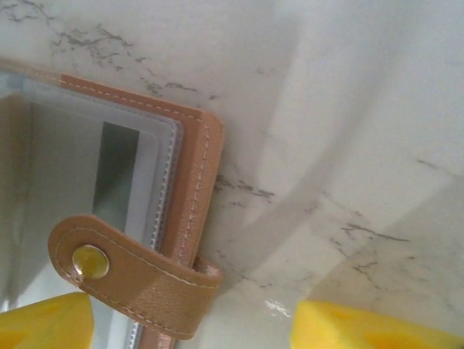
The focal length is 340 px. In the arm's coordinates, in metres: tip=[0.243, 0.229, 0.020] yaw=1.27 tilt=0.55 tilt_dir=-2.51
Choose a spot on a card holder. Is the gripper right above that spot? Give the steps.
Card holder: at (42, 157)
Going straight down, the gripper lands at: (195, 311)
Gap right in the image ≈ -0.057 m
Gap up in the image ≈ 0.041 m
Image right, in the arm's axes = (cos(yaw), sin(yaw)) = (cos(1.27), sin(1.27)) = (0.296, 0.955)
Image up, in the arm's axes = (-sin(yaw), cos(yaw)) = (-0.955, 0.296)
Move = gap right × image right + gap up × image up = -0.057 × (0.296, 0.955) + 0.041 × (-0.955, 0.296) = (-0.056, -0.042) m
Target = tip + move = (0.243, 0.229) + (-0.056, -0.042) = (0.187, 0.187) m
Distance to move = √((-0.056)² + (-0.042)²) = 0.070 m
Lined up (within 0.02 m)? 0.070 ≥ 0.02, so no
